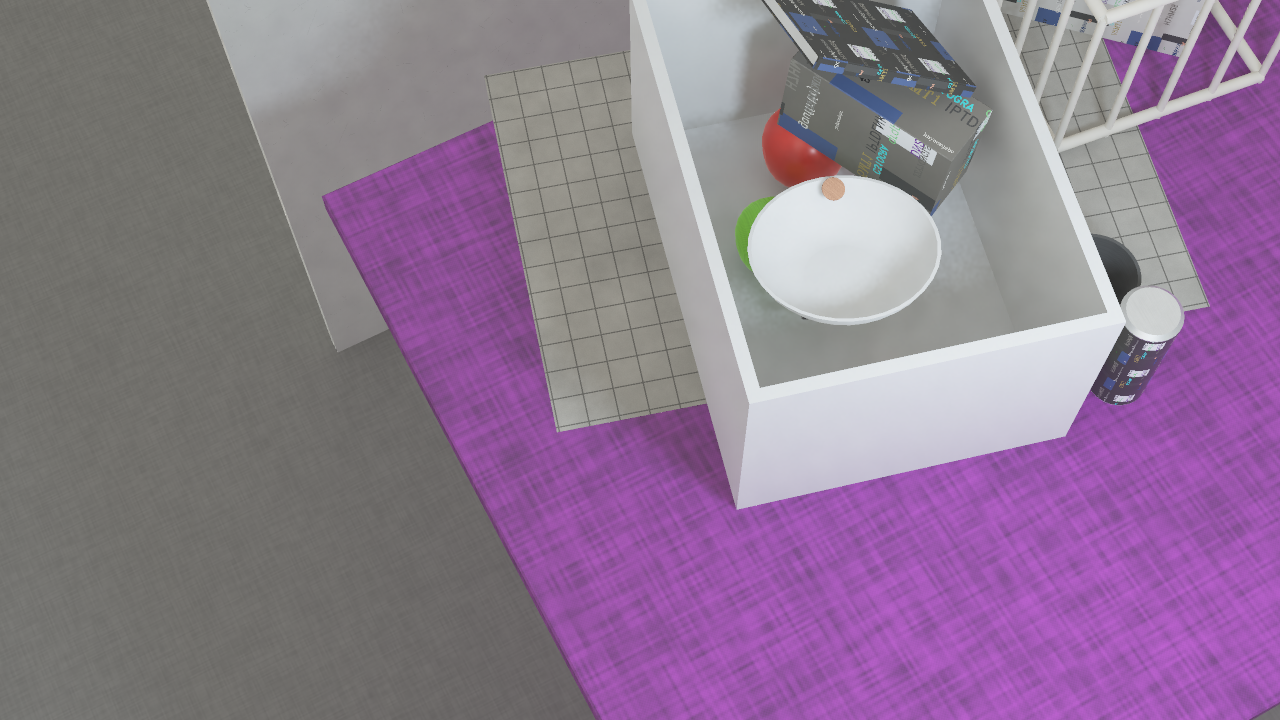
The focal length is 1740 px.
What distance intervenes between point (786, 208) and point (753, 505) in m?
0.258

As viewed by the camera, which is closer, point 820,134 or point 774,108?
point 820,134

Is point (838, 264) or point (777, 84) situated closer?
point (838, 264)

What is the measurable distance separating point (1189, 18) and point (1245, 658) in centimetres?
61.4

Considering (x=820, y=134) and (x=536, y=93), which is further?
(x=536, y=93)

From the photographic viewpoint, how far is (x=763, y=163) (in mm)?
1658

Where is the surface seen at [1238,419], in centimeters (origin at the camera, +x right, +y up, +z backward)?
(53.1, -5.3, -154.1)

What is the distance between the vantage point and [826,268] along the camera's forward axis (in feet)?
4.824

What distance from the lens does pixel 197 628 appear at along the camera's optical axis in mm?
2267

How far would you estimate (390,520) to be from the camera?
2332 millimetres

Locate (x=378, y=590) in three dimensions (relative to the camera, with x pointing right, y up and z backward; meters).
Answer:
(-0.345, -0.304, -2.289)

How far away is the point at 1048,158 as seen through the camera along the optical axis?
140.3 cm

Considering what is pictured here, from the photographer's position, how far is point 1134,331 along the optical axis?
4.701ft

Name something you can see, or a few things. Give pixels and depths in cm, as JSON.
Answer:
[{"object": "book", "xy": [870, 43], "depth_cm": 143.9}, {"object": "box", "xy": [885, 129], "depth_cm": 147.4}]

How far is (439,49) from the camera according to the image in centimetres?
198.2

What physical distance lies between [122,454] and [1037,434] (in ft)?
4.474

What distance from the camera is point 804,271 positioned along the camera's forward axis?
1470mm

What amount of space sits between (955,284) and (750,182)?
21.6 centimetres
